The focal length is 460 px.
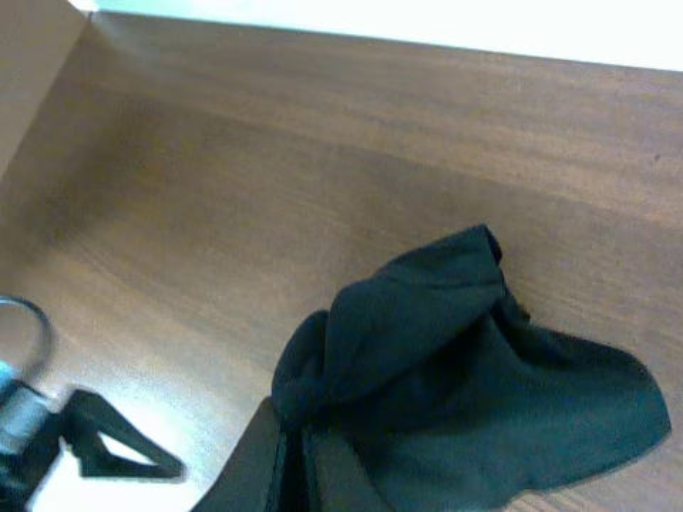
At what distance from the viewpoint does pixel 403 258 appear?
0.481 m

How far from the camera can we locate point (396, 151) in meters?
0.530

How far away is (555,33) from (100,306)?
2.048 ft

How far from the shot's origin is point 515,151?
0.485 meters

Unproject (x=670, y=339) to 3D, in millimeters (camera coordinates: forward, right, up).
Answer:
(399, 263, -67)

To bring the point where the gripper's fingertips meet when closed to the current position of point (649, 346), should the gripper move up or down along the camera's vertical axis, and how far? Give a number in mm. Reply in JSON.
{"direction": "down", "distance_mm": 39}

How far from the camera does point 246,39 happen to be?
0.667 metres

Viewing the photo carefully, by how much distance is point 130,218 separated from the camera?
2.079 feet

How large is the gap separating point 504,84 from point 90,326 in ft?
1.946

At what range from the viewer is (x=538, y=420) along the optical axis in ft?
1.109

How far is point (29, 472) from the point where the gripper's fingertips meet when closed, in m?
0.230

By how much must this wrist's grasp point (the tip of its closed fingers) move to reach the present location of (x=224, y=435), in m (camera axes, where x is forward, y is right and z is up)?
(0.397, -0.118, -0.162)

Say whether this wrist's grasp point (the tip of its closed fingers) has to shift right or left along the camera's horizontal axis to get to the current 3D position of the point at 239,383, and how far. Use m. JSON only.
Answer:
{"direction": "left", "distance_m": 0.103}

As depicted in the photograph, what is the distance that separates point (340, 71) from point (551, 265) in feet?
1.127

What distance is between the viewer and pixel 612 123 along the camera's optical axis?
46.4cm

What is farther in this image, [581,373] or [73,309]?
[73,309]

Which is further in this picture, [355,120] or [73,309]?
[73,309]

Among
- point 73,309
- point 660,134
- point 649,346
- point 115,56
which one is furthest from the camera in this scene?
point 115,56

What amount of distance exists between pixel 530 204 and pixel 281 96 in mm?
342

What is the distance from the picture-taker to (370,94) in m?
0.566

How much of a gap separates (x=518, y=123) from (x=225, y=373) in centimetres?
41.3

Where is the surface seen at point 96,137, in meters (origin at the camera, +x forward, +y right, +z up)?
(0.718, -0.404, 0.196)

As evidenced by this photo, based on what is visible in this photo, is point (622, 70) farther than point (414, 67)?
No

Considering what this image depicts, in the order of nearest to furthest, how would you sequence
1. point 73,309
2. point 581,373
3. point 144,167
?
point 581,373 → point 73,309 → point 144,167

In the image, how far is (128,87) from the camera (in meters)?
0.728

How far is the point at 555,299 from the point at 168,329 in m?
0.426

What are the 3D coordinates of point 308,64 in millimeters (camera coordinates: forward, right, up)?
(613, -46, 256)
